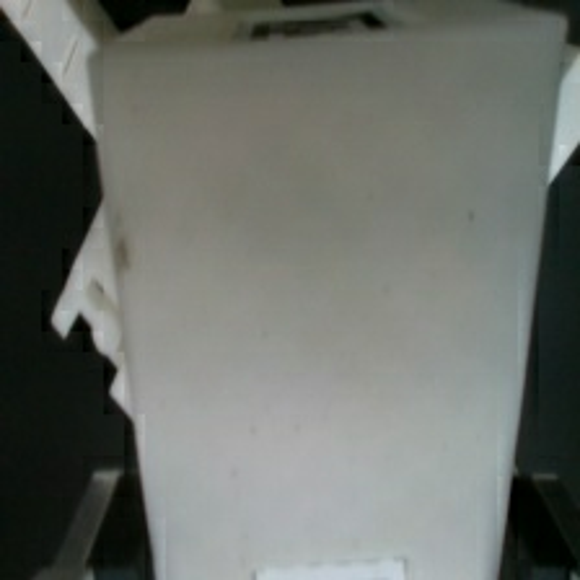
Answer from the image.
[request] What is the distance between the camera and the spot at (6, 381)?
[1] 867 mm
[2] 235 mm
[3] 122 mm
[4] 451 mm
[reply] [2]
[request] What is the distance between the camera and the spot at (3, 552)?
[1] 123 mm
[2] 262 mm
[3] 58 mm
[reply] [2]
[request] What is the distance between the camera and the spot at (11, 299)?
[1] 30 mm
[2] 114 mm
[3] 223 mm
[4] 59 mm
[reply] [3]
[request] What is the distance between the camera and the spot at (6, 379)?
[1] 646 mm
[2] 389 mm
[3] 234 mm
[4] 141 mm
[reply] [3]
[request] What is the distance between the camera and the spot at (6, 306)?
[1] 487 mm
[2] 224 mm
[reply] [2]
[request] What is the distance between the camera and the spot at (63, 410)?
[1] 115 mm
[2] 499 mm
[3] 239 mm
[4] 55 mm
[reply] [3]
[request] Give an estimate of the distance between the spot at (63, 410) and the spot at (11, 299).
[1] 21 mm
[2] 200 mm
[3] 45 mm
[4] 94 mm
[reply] [3]
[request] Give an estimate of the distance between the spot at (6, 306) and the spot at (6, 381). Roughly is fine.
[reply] 28 mm
